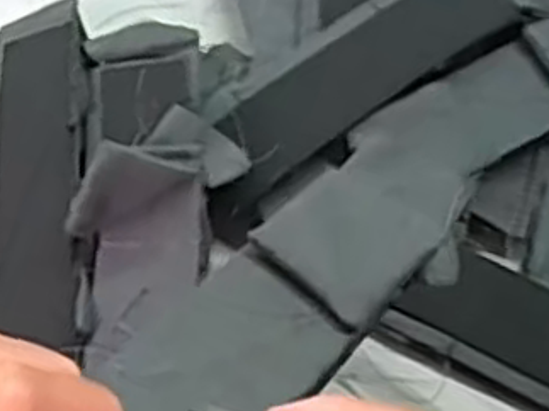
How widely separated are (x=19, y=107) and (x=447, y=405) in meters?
0.223

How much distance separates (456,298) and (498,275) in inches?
0.93

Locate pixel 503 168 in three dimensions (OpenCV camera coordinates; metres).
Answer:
(0.105, -0.017, 0.494)

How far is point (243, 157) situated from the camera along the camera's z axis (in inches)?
17.67

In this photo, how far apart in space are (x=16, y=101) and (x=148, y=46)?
64 mm

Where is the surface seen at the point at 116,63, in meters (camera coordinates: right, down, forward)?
(-0.070, -0.063, 0.462)

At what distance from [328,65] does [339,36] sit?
0.020m

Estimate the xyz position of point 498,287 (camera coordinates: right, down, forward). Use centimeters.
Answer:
(9.7, 3.5, 47.3)

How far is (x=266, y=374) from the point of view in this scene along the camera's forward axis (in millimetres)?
307

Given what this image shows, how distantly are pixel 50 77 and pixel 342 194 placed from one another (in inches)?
6.56

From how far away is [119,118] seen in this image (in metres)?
0.459

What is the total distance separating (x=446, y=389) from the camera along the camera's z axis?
0.457 metres

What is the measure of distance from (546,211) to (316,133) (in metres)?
0.111

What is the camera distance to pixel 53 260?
17.11 inches

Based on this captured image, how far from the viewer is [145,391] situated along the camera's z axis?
0.982 ft

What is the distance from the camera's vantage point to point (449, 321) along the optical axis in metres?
0.462

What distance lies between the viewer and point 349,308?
324 millimetres

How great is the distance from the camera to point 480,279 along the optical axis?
0.473 meters
